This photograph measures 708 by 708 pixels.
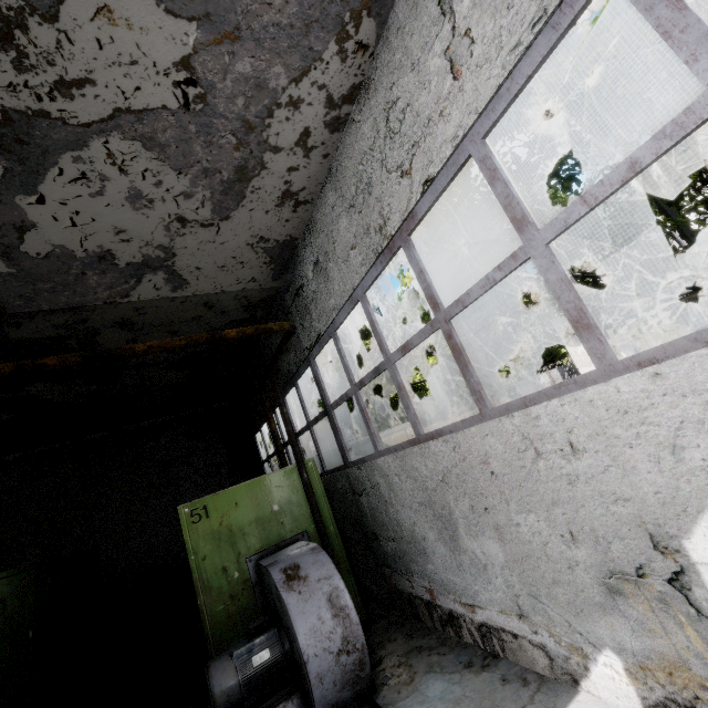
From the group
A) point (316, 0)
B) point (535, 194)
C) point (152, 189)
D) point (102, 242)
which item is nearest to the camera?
point (316, 0)

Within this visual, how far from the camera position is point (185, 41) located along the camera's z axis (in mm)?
3396

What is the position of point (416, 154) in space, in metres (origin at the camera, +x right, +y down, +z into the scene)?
(0.68, -2.18, 3.87)

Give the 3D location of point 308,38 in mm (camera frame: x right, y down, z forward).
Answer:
(-485, -3339, 3742)

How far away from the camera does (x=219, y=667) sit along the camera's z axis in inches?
144

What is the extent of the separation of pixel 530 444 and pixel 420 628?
13.5ft

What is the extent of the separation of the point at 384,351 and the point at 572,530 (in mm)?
3003

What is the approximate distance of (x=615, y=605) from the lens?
2.93 meters

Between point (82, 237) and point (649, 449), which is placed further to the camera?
point (82, 237)

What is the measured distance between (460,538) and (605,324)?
5.04m

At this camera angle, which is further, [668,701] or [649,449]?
[668,701]

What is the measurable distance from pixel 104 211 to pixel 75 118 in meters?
1.31

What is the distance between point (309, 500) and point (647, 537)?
3.80m

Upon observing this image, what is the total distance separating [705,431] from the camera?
223 cm

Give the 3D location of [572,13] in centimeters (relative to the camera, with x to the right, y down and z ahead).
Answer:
(151, -235, 245)

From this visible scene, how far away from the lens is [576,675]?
338 centimetres

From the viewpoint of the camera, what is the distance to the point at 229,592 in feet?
15.2

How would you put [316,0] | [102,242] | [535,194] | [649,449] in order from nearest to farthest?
1. [649,449]
2. [316,0]
3. [102,242]
4. [535,194]

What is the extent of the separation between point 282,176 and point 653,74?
6.52m

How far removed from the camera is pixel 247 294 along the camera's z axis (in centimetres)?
799

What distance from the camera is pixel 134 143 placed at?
4.09 meters

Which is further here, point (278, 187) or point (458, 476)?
point (278, 187)

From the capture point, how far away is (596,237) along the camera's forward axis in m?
6.25
